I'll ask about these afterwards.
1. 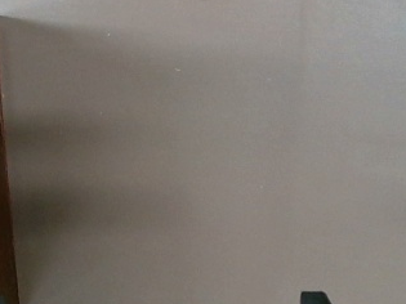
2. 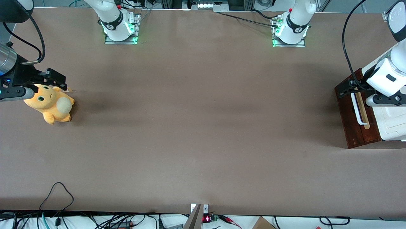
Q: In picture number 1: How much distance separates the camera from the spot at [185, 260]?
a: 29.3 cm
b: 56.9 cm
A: b: 56.9 cm
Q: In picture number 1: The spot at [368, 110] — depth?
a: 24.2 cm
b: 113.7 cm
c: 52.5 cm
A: c: 52.5 cm
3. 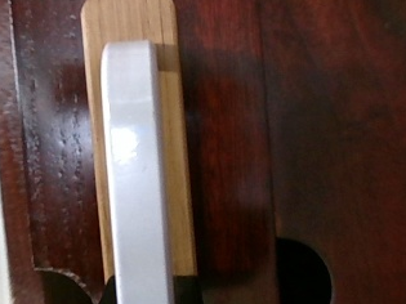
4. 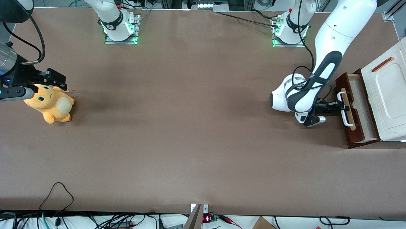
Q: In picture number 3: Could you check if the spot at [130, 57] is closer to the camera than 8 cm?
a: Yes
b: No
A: b: No
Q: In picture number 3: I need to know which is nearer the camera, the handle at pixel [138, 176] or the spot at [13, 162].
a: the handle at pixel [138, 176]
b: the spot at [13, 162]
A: a: the handle at pixel [138, 176]
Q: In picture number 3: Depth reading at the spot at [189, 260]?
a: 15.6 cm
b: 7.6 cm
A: a: 15.6 cm
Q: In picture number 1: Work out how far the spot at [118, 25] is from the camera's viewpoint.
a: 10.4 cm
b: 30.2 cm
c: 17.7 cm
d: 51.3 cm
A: d: 51.3 cm
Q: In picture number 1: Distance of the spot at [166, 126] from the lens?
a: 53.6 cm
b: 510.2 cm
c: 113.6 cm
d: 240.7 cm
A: a: 53.6 cm
